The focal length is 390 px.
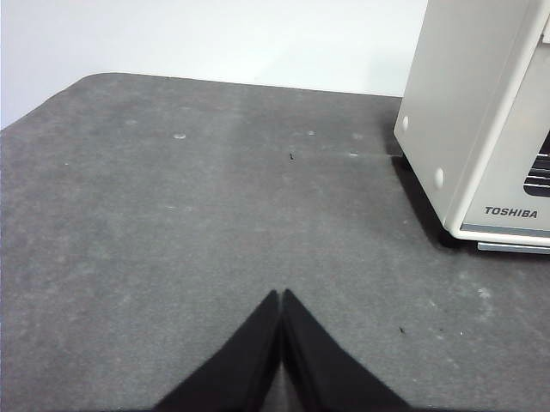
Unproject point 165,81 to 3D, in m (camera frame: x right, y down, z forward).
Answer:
(-0.204, -0.219, 0.688)

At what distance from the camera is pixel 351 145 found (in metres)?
0.524

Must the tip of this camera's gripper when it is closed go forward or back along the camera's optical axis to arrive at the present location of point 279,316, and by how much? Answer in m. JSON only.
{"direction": "back", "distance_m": 0.017}

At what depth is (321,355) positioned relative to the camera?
0.263 ft

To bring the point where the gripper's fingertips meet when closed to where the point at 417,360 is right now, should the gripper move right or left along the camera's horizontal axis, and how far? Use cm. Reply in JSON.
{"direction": "right", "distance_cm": 8.5}

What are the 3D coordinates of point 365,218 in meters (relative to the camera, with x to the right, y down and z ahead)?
(0.082, 0.012, 0.378)

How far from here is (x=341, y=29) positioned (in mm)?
667

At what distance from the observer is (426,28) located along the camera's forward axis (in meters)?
0.405

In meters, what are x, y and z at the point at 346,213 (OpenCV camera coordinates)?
(0.064, 0.007, 0.384)

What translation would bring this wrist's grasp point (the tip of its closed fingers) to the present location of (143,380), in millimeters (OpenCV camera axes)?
(-79, 69, 99)

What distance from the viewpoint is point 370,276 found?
0.310 m

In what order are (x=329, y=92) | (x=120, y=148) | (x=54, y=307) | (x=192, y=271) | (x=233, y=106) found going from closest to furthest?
(x=54, y=307) → (x=192, y=271) → (x=120, y=148) → (x=233, y=106) → (x=329, y=92)

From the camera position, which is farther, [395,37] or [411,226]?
[395,37]

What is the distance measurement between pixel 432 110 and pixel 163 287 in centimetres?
28.6

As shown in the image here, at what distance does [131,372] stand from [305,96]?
55.8 cm

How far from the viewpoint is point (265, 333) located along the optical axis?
0.092 metres

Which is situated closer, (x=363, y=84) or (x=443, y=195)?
(x=443, y=195)

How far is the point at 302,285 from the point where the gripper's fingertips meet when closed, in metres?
0.175

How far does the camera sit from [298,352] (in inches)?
3.25

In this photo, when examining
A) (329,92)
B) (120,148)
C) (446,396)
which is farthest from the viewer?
(329,92)

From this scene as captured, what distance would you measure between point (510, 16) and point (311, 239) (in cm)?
21.5

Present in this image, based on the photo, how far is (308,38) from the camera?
674 mm

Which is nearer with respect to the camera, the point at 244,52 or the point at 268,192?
the point at 268,192

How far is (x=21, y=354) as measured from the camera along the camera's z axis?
22.9cm

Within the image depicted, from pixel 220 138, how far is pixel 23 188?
225 millimetres

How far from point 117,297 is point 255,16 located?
0.543 meters

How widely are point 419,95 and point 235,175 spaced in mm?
212
